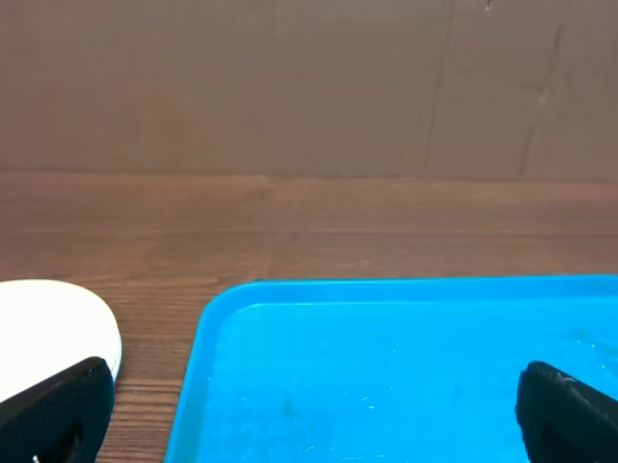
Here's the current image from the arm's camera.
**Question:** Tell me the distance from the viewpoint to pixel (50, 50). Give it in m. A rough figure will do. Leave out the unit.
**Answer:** 0.53

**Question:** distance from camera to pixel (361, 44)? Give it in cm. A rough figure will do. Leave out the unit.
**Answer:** 53

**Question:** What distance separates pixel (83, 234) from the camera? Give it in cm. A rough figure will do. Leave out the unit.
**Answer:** 46

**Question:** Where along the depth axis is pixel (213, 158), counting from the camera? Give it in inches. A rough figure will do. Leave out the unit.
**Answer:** 24

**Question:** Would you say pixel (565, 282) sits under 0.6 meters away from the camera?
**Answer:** yep

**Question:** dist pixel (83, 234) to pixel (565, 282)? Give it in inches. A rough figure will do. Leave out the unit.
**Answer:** 19

